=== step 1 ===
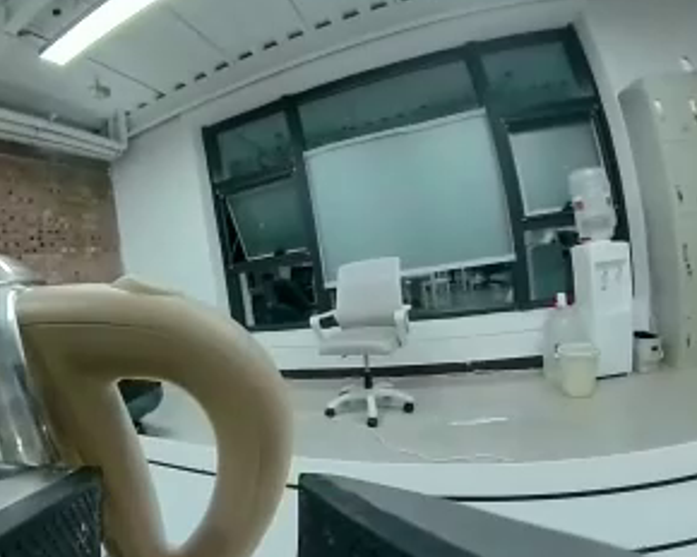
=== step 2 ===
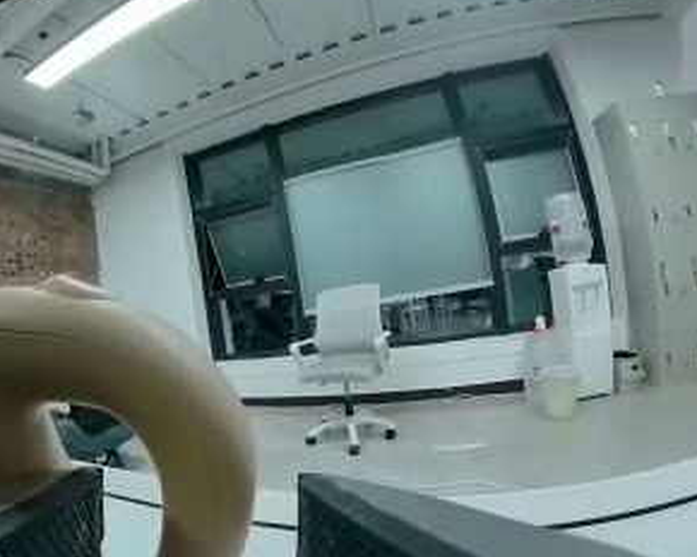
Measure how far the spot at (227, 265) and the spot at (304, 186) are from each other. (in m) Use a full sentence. A string stretched from the spot at (227, 265) to the spot at (304, 186) would measure 2.02 m.
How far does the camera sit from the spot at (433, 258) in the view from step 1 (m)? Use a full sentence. Along the camera's viewing axis, the spot at (433, 258) in the view from step 1 is 6.16 m out.
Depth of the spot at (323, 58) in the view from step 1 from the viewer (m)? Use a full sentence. The picture puts the spot at (323, 58) in the view from step 1 at a depth of 5.51 m.
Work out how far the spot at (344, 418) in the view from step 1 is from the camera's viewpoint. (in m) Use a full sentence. The depth of the spot at (344, 418) in the view from step 1 is 4.25 m.
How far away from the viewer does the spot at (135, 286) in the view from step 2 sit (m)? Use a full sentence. The estimated depth of the spot at (135, 286) in the view from step 2 from the camera is 6.05 m.
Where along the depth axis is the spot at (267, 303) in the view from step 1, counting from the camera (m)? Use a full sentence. The distance from the camera to the spot at (267, 303) in the view from step 1 comes out to 6.68 m.
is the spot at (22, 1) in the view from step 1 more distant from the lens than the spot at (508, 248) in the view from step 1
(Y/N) N
